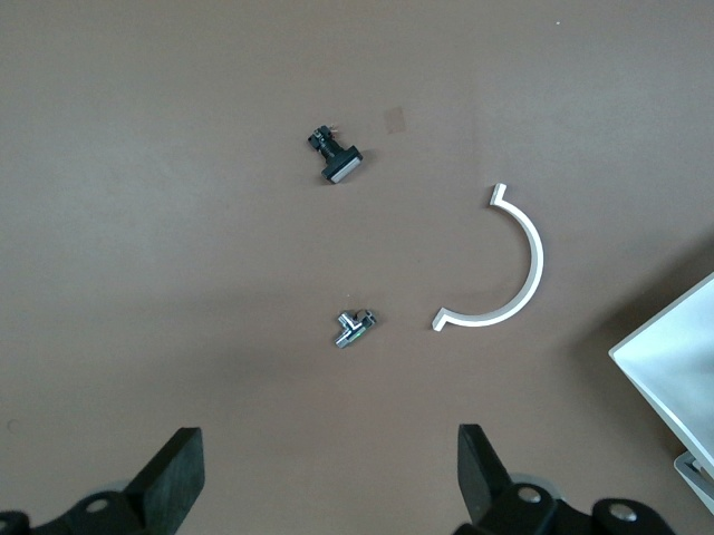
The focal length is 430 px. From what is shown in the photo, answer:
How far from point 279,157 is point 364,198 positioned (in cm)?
11.7

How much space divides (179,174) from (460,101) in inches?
14.20

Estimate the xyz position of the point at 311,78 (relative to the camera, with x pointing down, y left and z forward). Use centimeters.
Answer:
(-23.5, 5.9, 52.1)

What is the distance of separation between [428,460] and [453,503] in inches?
2.83

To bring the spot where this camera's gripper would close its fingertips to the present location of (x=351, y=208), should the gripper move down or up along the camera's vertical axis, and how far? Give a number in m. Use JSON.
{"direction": "up", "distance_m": 0.142}

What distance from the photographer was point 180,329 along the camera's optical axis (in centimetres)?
58.1

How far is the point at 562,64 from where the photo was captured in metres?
0.500

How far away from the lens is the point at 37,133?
1.816 feet

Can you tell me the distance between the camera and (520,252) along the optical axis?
21.08 inches

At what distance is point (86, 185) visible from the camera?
22.03 inches

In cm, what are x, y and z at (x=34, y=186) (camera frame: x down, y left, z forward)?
(-11.3, 43.0, 56.5)

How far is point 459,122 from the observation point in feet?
1.696

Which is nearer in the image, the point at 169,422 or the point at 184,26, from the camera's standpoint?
the point at 184,26

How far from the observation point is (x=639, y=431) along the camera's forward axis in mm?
561

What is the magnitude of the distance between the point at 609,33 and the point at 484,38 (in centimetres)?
14.1

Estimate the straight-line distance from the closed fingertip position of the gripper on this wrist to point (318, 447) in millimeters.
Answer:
468

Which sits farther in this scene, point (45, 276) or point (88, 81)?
point (45, 276)

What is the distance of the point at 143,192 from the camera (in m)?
0.556

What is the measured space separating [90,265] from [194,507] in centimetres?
37.3

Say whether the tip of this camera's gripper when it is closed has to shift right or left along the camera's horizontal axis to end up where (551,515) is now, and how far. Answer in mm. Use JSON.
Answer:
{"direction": "right", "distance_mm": 54}

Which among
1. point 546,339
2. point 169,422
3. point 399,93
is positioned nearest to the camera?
point 399,93

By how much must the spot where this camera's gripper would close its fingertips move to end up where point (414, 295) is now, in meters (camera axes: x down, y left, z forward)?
(-0.032, -0.079, 0.389)

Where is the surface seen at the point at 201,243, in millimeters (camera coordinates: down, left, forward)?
(-38, 207, 561)

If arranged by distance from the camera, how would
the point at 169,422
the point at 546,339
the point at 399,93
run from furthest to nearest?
the point at 169,422, the point at 546,339, the point at 399,93

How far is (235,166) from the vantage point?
543 mm

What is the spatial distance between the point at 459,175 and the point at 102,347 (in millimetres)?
530

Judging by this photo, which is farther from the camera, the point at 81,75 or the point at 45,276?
the point at 45,276
